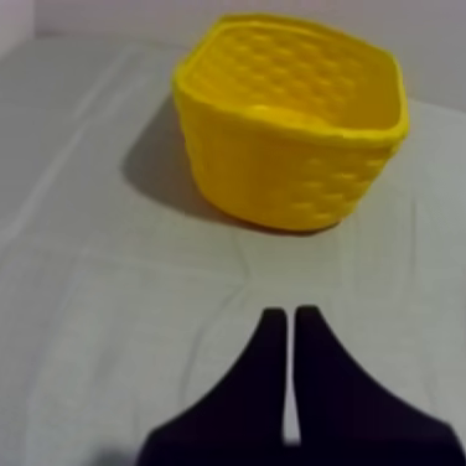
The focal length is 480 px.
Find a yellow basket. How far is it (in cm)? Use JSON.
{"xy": [290, 93], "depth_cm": 54.3}
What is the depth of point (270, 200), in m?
0.389
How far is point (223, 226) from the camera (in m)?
0.416
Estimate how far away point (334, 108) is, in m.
0.543
